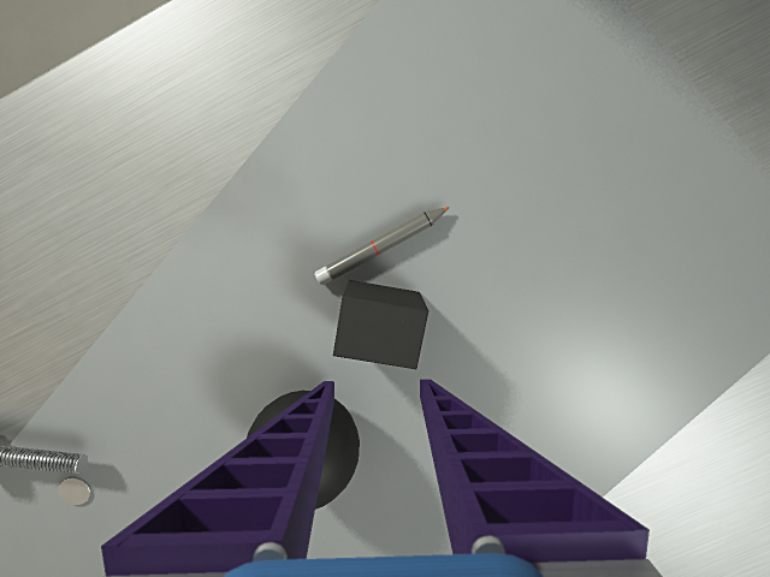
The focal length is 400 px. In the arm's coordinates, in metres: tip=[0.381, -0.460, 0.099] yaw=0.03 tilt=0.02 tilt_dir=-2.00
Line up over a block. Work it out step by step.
Block: pixel (380, 325)
Spot straight below the gripper: (377, 341)
Gap right in the image ≈ 0.001 m
Gap up in the image ≈ 0.009 m
Image right, in the arm's axes = (cos(yaw), sin(yaw)) = (cos(0.03), sin(0.03)) = (1.000, 0.030)
Image up, in the arm's axes = (-sin(yaw), cos(yaw)) = (-0.030, 1.000)
Move = gap right × image right + gap up × image up = 0.001 × (1.000, 0.030) + 0.009 × (-0.030, 1.000) = (0.001, 0.009) m
Goal = tip + move = (0.381, -0.460) + (0.001, 0.009) = (0.382, -0.451) m
Distance to move = √(0.001² + 0.009²) = 0.009 m
Lined up before moving (within 0.02 m)? 0.009 < 0.02, so yes
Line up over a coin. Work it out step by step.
Coin: pixel (75, 491)
Spot straight below the gripper: (377, 341)
Gap right in the image ≈ -0.211 m
Gap up in the image ≈ -0.122 m
Image right, in the arm's axes = (cos(yaw), sin(yaw)) = (cos(0.03), sin(0.03)) = (1.000, 0.030)
Image up, in the arm's axes = (-sin(yaw), cos(yaw)) = (-0.030, 1.000)
Move = gap right × image right + gap up × image up = -0.211 × (1.000, 0.030) + (-0.122) × (-0.030, 1.000) = (-0.207, -0.128) m
Goal = tip + move = (0.381, -0.460) + (-0.207, -0.128) = (0.174, -0.588) m
Distance to move = √((-0.207)² + (-0.128)²) = 0.243 m
Lined up before moving (within 0.02 m)? 0.243 ≥ 0.02, so no
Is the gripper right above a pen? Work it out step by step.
Pen: pixel (378, 245)
Spot straight below the gripper: (377, 341)
Gap right in the image ≈ 0.000 m
Gap up in the image ≈ 0.046 m
Image right, in the arm's axes = (cos(yaw), sin(yaw)) = (cos(0.03), sin(0.03)) = (1.000, 0.030)
Image up, in the arm's axes = (-sin(yaw), cos(yaw)) = (-0.030, 1.000)
Move = gap right × image right + gap up × image up = 0.000 × (1.000, 0.030) + 0.046 × (-0.030, 1.000) = (-0.001, 0.046) m
Goal = tip + move = (0.381, -0.460) + (-0.001, 0.046) = (0.380, -0.414) m
Distance to move = √((-0.001)² + 0.046²) = 0.046 m
Lined up (within 0.02 m)? 0.046 ≥ 0.02, so no
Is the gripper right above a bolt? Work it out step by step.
Bolt: pixel (42, 459)
Spot straight below the gripper: (377, 341)
Gap right in the image ≈ -0.213 m
Gap up in the image ≈ -0.087 m
Image right, in the arm's axes = (cos(yaw), sin(yaw)) = (cos(0.03), sin(0.03)) = (1.000, 0.030)
Image up, in the arm's axes = (-sin(yaw), cos(yaw)) = (-0.030, 1.000)
Move = gap right × image right + gap up × image up = -0.213 × (1.000, 0.030) + (-0.087) × (-0.030, 1.000) = (-0.210, -0.093) m
Goal = tip + move = (0.381, -0.460) + (-0.210, -0.093) = (0.171, -0.553) m
Distance to move = √((-0.210)² + (-0.093)²) = 0.230 m
Lined up (within 0.02 m)? 0.230 ≥ 0.02, so no
